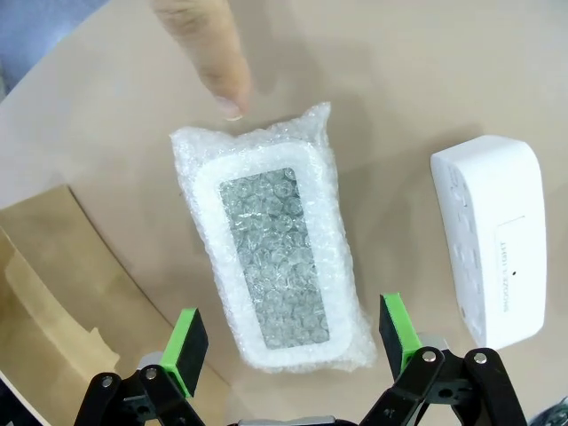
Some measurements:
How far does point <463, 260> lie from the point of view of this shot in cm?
About 18.7 cm
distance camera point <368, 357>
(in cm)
About 19.7 cm
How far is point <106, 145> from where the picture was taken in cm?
About 22.0 cm
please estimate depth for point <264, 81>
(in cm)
About 19.8 cm
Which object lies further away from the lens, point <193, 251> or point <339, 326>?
Point <193, 251>
